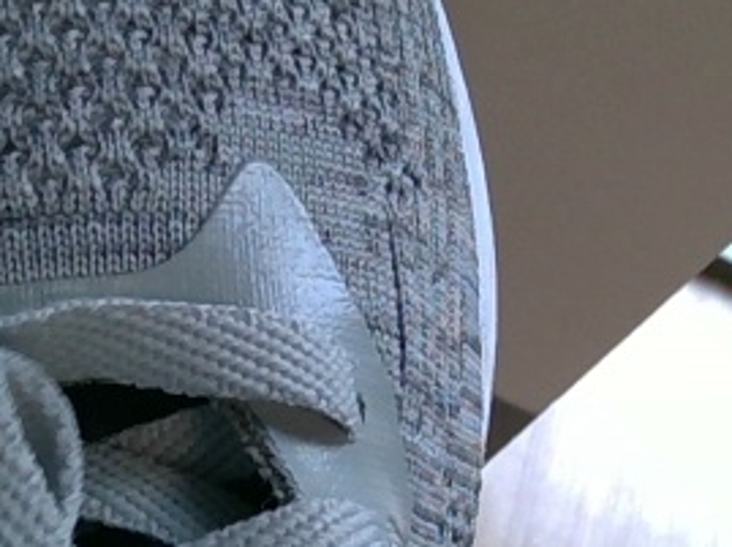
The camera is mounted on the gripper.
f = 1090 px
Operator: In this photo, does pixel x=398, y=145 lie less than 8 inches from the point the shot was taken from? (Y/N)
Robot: Y
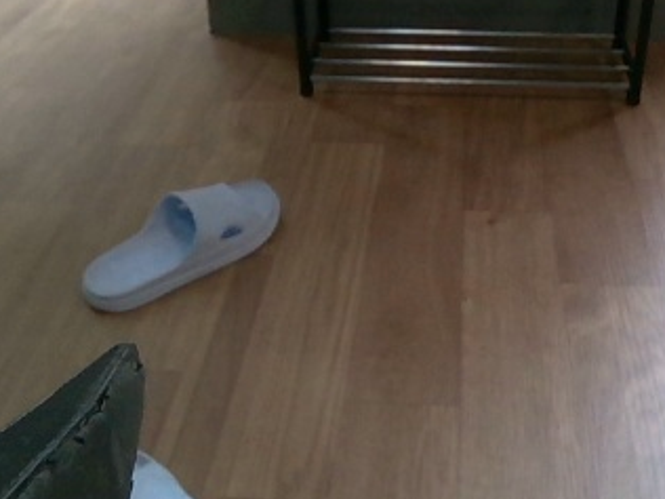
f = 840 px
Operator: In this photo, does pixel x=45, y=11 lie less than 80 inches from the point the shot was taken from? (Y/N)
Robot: Y
